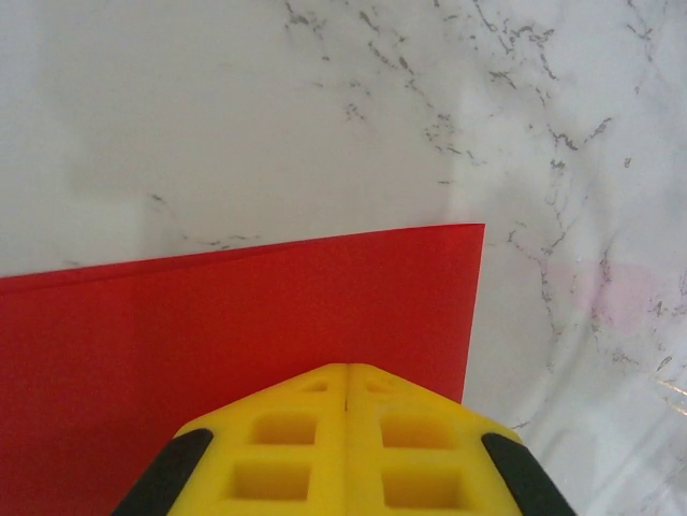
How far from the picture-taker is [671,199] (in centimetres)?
16.1

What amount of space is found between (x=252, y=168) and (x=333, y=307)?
3.2 centimetres

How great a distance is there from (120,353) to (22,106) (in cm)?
3.7

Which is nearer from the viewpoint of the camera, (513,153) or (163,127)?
(163,127)

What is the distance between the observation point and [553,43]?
10.1 centimetres

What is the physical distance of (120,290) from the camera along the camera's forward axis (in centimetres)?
6.3

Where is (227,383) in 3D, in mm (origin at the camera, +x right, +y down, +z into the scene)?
(-21, 23, 77)

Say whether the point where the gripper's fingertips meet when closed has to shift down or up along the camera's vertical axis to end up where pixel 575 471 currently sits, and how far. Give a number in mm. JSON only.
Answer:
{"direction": "down", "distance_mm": 63}

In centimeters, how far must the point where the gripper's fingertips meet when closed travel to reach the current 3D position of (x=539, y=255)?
6.9

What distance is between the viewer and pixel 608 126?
0.406ft

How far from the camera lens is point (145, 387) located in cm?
6.9

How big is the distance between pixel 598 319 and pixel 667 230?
0.051 meters

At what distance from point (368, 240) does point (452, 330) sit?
0.039 meters

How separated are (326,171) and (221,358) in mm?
39

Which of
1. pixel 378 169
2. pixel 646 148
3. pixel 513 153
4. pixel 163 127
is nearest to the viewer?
pixel 163 127

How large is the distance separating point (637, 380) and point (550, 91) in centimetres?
15.5

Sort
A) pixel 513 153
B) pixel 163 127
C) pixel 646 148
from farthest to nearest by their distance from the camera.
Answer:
pixel 646 148, pixel 513 153, pixel 163 127

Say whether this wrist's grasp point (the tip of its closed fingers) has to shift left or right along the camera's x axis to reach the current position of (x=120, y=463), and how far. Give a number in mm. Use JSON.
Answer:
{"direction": "left", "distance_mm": 39}

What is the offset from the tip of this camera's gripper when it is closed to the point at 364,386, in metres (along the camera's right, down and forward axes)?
(0.003, -0.005, -0.016)

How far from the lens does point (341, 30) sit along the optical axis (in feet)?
0.235

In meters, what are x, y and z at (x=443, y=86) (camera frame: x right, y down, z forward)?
(0.021, -0.035, 0.087)

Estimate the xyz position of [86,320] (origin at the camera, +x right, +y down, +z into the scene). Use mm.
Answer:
(-38, 10, 62)

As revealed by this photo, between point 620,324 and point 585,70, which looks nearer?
point 585,70

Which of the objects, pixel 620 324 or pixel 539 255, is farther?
pixel 620 324

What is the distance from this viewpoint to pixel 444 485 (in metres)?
0.059

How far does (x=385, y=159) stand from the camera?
0.274ft

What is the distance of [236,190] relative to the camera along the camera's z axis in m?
0.069
